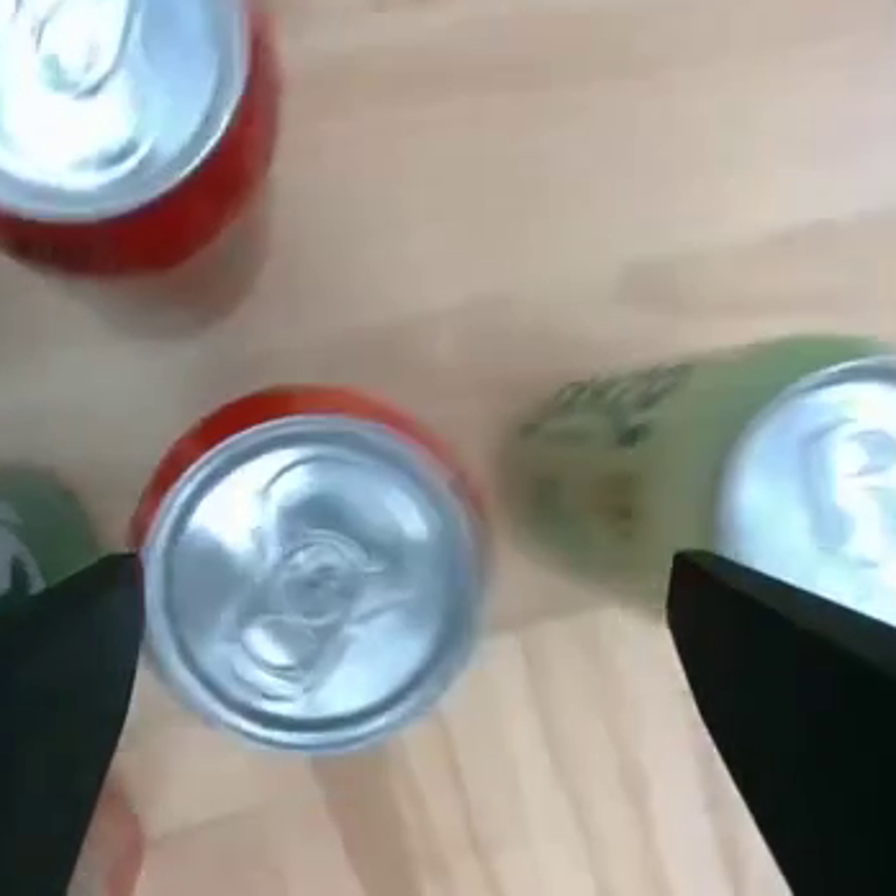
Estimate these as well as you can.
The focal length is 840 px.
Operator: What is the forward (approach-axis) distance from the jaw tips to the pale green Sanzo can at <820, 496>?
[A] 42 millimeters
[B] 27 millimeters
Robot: [B] 27 millimeters
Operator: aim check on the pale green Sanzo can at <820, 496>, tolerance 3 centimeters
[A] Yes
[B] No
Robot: [B] No
